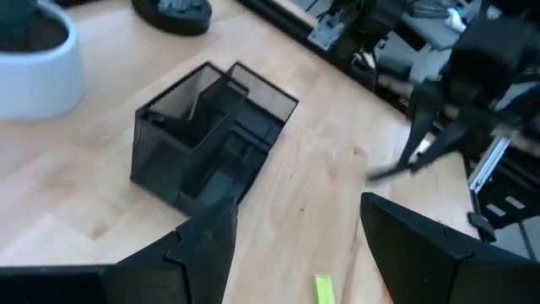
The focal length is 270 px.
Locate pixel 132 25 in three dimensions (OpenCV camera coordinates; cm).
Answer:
(-21.0, -19.5, 41.0)

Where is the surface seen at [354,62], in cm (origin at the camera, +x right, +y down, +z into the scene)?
(18.7, -20.8, 61.6)

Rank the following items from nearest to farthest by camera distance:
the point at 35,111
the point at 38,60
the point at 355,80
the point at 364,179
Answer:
the point at 38,60 → the point at 35,111 → the point at 364,179 → the point at 355,80

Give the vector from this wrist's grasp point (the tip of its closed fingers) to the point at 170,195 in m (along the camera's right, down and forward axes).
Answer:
(-0.108, 0.020, 0.152)

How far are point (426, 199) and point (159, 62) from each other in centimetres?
48.0

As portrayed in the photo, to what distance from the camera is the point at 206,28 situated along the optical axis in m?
0.474

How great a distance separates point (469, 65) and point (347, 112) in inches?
11.00

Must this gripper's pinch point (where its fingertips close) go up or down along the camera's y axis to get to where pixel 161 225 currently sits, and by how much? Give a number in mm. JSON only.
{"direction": "down", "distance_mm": 48}

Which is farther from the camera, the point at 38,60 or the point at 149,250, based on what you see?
the point at 38,60

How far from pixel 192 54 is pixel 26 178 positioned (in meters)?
0.279

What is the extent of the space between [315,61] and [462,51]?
14.85 inches

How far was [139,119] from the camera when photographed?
0.199m

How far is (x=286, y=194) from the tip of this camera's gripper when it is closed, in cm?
23.8

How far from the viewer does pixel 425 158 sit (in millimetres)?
261

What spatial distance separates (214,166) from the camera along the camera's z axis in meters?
0.319

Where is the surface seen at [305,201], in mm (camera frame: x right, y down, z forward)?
(42, 60, 352)

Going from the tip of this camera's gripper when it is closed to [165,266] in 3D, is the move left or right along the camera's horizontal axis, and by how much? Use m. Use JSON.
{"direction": "left", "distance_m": 0.032}

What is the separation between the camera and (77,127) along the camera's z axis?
11.11 inches

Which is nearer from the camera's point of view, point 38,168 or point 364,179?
point 38,168

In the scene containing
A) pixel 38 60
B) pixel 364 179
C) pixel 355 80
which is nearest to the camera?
pixel 38 60

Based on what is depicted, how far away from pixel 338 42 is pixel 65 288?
640 millimetres

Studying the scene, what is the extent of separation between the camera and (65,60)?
24.8 centimetres

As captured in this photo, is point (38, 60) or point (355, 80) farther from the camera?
point (355, 80)

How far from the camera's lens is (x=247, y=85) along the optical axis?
39.1cm

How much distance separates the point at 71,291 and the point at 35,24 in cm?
32.1

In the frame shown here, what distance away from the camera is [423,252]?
0.225 feet

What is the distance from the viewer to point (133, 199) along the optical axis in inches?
10.44
